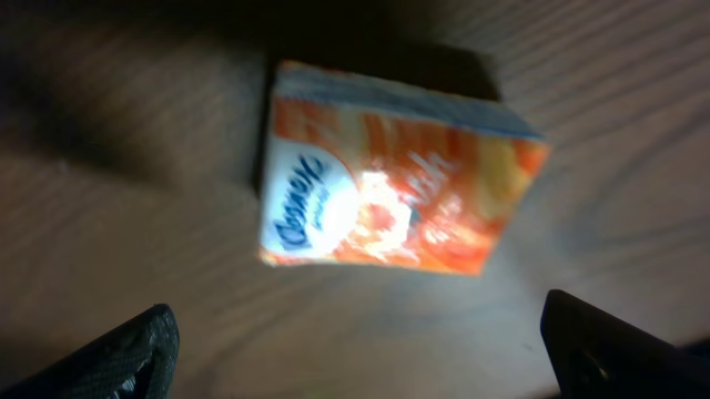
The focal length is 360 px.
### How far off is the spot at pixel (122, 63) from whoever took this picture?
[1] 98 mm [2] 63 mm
[1] 98 mm

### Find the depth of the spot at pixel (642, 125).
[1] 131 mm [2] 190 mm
[1] 131 mm

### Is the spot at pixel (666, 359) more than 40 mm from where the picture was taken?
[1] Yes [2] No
[1] Yes

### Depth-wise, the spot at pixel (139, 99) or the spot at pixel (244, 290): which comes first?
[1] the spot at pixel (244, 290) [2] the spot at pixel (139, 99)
[2] the spot at pixel (139, 99)

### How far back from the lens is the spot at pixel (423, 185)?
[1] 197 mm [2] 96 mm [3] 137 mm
[2] 96 mm

